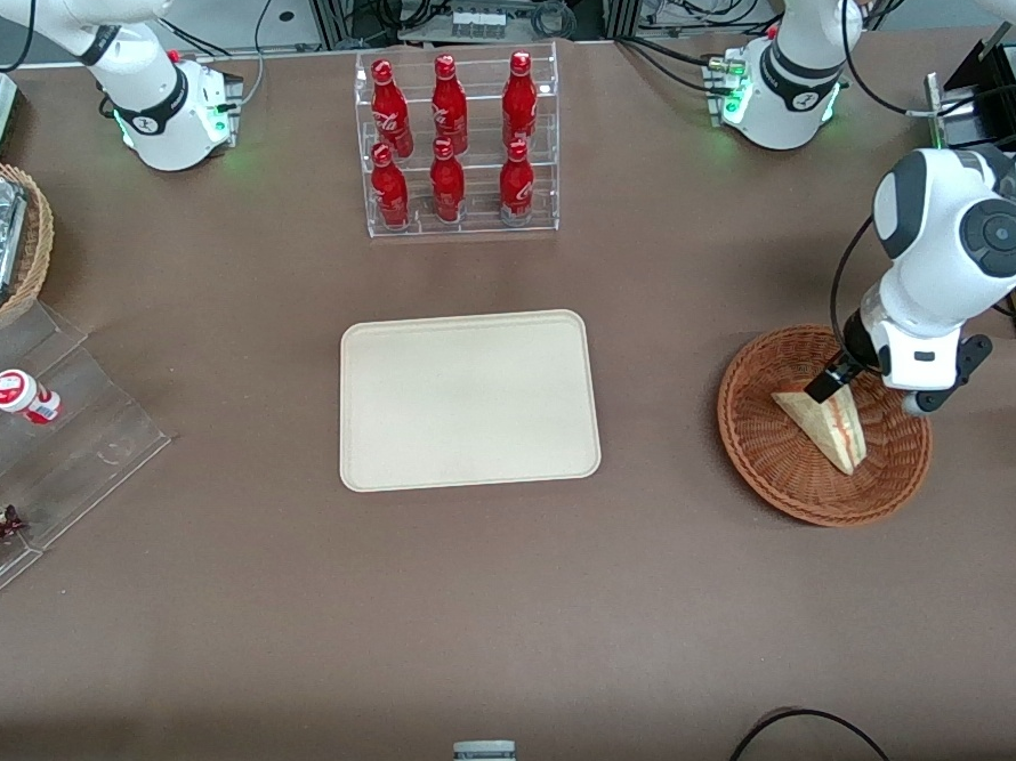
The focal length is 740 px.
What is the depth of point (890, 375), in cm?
76.0
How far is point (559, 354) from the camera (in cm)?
114.1
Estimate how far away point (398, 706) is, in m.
0.966
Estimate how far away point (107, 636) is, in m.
1.015
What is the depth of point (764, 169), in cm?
125.3
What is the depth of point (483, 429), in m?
1.099
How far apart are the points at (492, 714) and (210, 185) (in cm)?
95.9
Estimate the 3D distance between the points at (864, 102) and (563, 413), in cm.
77.3
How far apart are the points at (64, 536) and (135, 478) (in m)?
0.122
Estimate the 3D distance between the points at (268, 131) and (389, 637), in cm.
88.4
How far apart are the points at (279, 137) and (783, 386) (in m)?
0.939
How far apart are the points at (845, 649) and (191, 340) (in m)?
1.038
